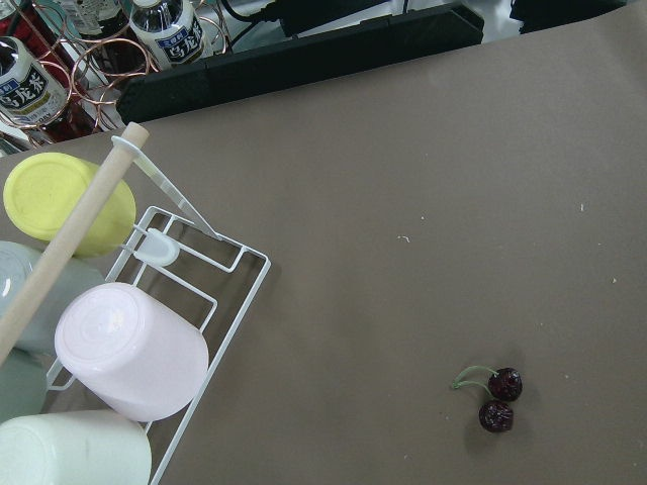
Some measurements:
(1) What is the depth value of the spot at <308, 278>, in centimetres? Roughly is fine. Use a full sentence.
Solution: Looking through the camera, the spot at <308, 278> is about 42 centimetres away.
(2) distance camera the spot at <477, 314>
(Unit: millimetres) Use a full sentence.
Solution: Measured from the camera, the spot at <477, 314> is 404 millimetres away.
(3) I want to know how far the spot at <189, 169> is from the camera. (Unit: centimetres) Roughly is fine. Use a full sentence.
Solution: The range from the camera to the spot at <189, 169> is 47 centimetres.
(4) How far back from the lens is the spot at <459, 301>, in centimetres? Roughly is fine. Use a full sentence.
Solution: Measured from the camera, the spot at <459, 301> is 41 centimetres away.
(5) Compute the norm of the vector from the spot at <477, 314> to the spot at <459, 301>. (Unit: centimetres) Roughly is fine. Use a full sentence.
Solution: The actual distance between the spot at <477, 314> and the spot at <459, 301> is close to 2 centimetres.
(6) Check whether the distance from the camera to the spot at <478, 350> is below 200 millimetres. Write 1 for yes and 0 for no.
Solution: 0
